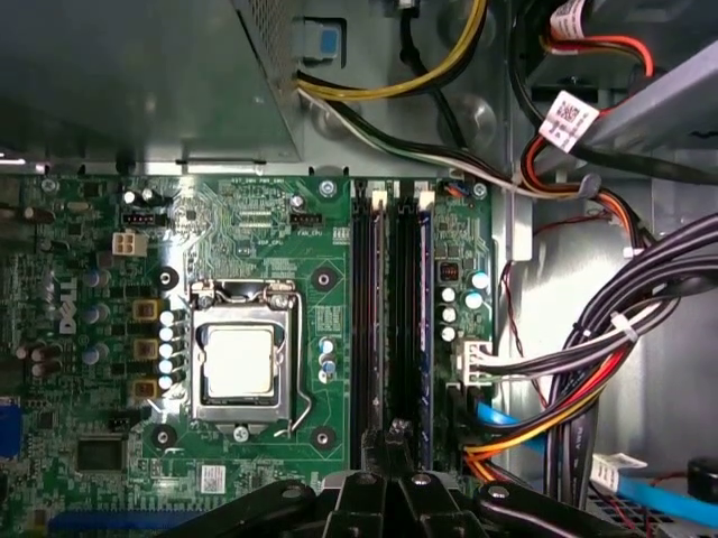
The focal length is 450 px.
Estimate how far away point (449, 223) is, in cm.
21.5
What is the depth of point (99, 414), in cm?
20.9
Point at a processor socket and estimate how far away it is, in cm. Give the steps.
Location: (239, 364)
Edge pixels: (238, 325), (238, 397)
Span in the image = 397 - 325 = 72 px
Actual span ~ 3.3 cm
Distance from the camera = focal length * actual span / span in the image = 450 * 3.3 / 72 = 20.6 cm
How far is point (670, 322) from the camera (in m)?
0.232
